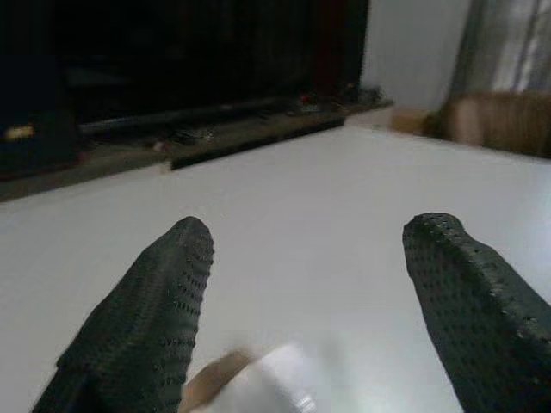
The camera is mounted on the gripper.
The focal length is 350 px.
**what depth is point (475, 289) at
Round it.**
3 in

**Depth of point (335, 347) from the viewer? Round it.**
10 in

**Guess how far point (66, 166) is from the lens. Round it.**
34 in

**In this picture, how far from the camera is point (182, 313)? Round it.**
3 in

